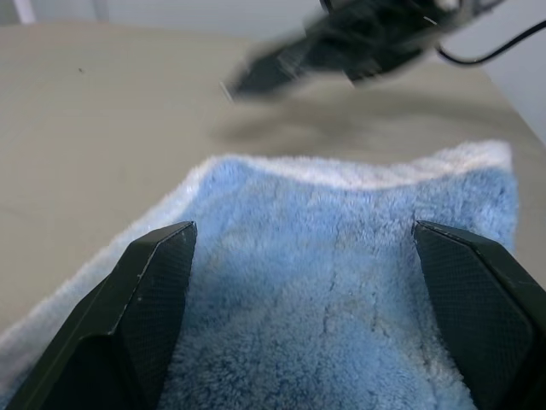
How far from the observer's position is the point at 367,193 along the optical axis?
0.123m

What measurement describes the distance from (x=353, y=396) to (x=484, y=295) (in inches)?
1.39

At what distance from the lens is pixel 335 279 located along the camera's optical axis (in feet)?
0.323

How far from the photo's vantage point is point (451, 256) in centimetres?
8.1

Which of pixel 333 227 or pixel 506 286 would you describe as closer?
pixel 506 286

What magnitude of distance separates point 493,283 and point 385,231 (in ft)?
0.146

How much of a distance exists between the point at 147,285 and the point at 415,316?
68mm

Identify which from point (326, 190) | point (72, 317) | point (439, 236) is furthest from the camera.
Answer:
point (326, 190)

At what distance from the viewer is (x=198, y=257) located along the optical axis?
0.104 m

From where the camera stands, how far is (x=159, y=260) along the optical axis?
0.244 feet

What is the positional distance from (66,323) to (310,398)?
5.1cm

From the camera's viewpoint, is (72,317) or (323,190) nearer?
(72,317)

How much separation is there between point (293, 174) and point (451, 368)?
8.1 centimetres

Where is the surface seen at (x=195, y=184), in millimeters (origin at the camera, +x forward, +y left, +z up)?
(128, 29, 8)

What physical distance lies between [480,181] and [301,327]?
75 mm

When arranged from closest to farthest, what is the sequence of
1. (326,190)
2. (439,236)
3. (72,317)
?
(72,317) < (439,236) < (326,190)

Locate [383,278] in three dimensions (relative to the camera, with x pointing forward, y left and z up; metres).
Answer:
(0.099, -0.033, -0.021)

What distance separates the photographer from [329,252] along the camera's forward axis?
0.107m

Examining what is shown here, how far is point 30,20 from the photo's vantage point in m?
0.819

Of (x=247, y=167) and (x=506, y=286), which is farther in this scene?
(x=247, y=167)

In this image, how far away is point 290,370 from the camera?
77 millimetres

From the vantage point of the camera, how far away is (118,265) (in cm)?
7.0

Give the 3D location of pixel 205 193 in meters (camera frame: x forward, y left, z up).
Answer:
(0.125, 0.025, 0.005)
